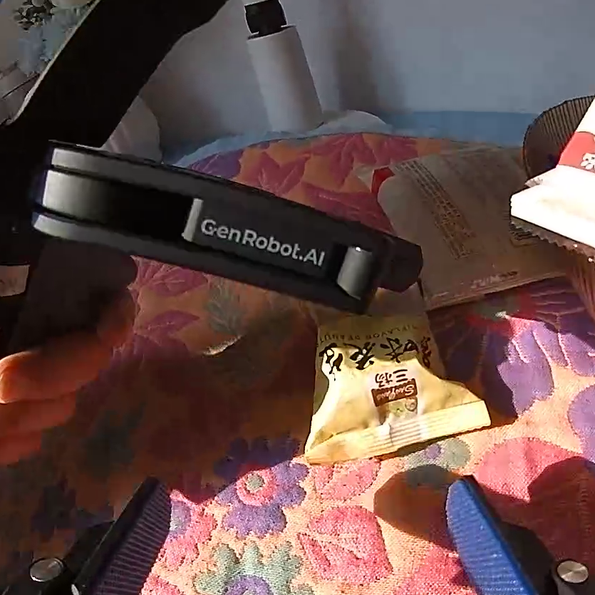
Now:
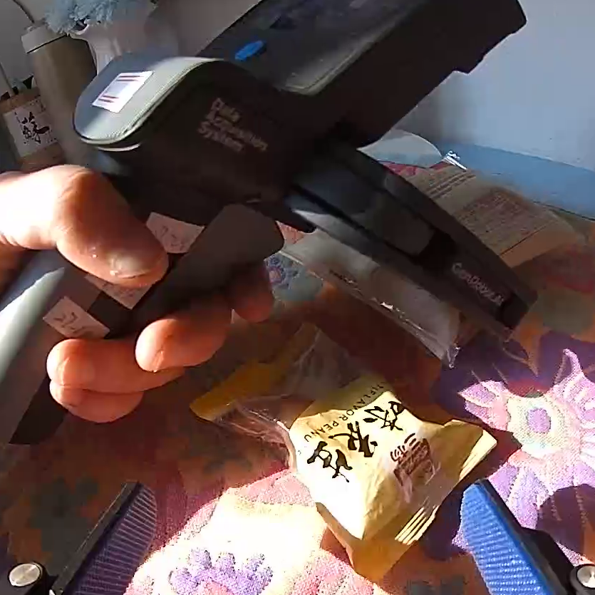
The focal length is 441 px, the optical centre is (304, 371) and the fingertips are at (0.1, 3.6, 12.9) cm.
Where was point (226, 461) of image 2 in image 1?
[246, 447]
